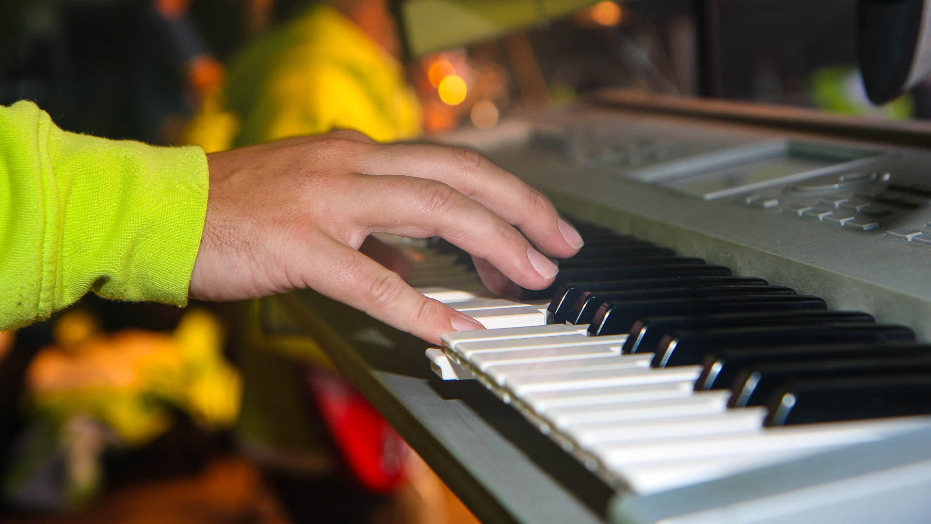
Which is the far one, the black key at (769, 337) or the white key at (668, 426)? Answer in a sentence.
Of the black key at (769, 337) and the white key at (668, 426), the more distant from the viewpoint is the black key.

